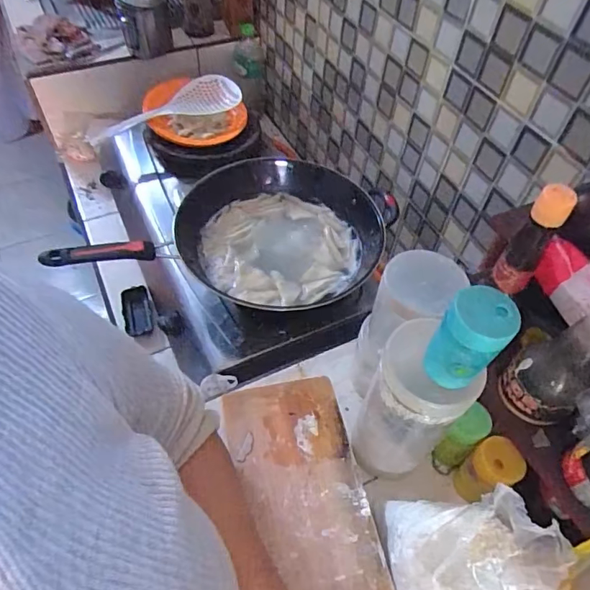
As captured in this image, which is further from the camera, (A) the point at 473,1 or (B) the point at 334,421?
(A) the point at 473,1

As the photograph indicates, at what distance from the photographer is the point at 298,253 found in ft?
2.601

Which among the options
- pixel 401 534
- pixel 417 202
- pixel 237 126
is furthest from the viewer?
pixel 237 126

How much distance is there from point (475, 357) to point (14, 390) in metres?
0.297

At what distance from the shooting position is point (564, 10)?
0.500 meters

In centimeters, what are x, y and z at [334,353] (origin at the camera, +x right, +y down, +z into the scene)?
(5.6, 8.3, 65.1)

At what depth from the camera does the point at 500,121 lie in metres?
0.619

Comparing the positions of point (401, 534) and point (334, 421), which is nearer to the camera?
point (401, 534)

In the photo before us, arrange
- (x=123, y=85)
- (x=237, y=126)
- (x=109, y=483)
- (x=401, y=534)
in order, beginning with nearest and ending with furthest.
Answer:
(x=109, y=483)
(x=401, y=534)
(x=237, y=126)
(x=123, y=85)

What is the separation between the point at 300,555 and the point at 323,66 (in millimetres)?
918

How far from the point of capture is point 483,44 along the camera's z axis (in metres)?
0.617

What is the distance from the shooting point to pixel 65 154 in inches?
45.82

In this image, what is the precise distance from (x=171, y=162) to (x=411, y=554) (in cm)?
84.8

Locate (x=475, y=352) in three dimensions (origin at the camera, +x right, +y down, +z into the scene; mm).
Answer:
(133, 42, 339)

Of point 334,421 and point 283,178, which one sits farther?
point 283,178

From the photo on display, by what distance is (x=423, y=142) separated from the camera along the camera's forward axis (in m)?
0.781

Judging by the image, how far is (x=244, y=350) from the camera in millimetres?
748

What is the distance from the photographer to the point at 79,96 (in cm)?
116.0

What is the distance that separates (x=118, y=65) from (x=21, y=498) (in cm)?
116.3

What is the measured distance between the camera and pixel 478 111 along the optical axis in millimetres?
653

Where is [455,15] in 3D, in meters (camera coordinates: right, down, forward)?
(0.224, -0.389, 0.643)

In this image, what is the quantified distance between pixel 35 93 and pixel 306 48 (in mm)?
641

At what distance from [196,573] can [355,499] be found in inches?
10.28
